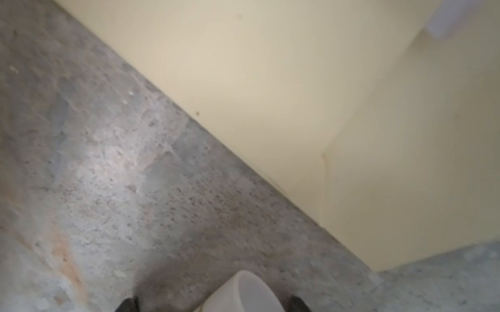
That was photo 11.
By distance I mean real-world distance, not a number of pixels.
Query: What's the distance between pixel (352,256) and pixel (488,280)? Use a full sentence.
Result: In the real scene, pixel (352,256) and pixel (488,280) are separated by 1.8 inches, point to point.
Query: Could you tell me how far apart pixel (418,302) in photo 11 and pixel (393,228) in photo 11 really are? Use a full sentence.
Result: The distance separating pixel (418,302) in photo 11 and pixel (393,228) in photo 11 is roughly 1.2 inches.
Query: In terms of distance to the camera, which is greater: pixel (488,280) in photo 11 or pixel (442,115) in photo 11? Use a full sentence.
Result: Comparing pixel (488,280) in photo 11 with pixel (442,115) in photo 11, the object at greater depth is pixel (488,280) in photo 11.
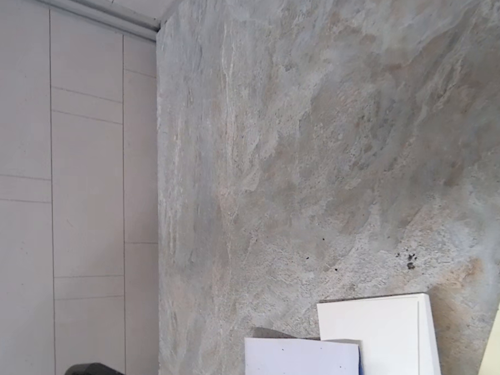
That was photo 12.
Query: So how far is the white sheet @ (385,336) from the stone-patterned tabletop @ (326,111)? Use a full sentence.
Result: The vector from the white sheet @ (385,336) to the stone-patterned tabletop @ (326,111) has a length of 7.9 inches.
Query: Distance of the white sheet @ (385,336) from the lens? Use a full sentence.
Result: Seen from the camera, the white sheet @ (385,336) lies at a depth of 11.2 inches.
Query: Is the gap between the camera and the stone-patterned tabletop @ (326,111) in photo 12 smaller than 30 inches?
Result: Yes
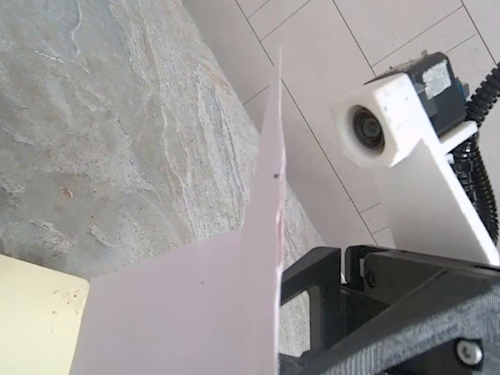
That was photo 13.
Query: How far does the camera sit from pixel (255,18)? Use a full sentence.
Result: In this image, the depth of pixel (255,18) is roughly 25.8 inches.
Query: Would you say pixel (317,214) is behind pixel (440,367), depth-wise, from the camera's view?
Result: Yes
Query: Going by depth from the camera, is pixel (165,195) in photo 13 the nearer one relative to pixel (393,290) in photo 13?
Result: No
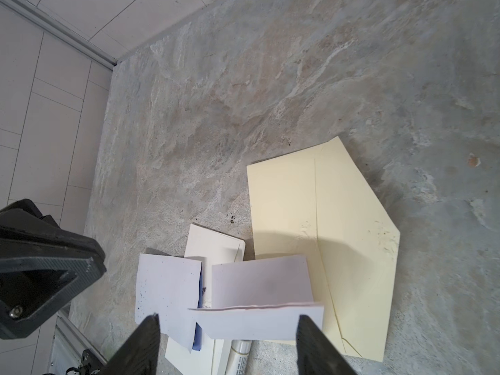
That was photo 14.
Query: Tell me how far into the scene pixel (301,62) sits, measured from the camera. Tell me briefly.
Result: The camera sees pixel (301,62) at a depth of 13.3 inches.
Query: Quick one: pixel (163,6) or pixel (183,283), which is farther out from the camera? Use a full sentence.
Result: Depth comparison of pixel (183,283) and pixel (163,6): the farther is pixel (163,6).
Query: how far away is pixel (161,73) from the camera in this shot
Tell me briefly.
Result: Pixel (161,73) sits 20.6 inches from the camera.
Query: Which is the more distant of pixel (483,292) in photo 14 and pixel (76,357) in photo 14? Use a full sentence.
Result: Between pixel (483,292) in photo 14 and pixel (76,357) in photo 14, the greater distance from the camera belongs to pixel (76,357) in photo 14.
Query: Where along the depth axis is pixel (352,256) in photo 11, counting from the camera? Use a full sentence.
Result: From the lens, pixel (352,256) in photo 11 is about 3.7 inches away.
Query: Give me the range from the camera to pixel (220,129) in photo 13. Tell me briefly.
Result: Pixel (220,129) in photo 13 is at a depth of 22.0 inches.
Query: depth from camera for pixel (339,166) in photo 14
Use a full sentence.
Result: The picture puts pixel (339,166) in photo 14 at a depth of 11.1 inches.
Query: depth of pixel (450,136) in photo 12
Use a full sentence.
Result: Pixel (450,136) in photo 12 appears at a camera distance of 10.6 inches.
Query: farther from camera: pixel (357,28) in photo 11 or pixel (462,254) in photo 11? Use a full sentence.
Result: Comparing how far pixel (357,28) in photo 11 and pixel (462,254) in photo 11 are from the camera, the farther is pixel (462,254) in photo 11.
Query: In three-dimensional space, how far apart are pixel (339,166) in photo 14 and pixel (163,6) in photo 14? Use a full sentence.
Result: distance from pixel (339,166) in photo 14 to pixel (163,6) in photo 14 is roughly 20.6 inches
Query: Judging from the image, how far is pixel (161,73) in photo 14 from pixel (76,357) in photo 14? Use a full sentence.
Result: The distance from pixel (161,73) in photo 14 to pixel (76,357) in photo 14 is 27.2 inches.
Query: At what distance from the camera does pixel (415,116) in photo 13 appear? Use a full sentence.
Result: The camera sees pixel (415,116) in photo 13 at a depth of 6.9 inches.
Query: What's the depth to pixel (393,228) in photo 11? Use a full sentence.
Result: Measured from the camera, pixel (393,228) in photo 11 is 3.5 inches away.
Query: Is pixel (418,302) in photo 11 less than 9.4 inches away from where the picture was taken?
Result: Yes
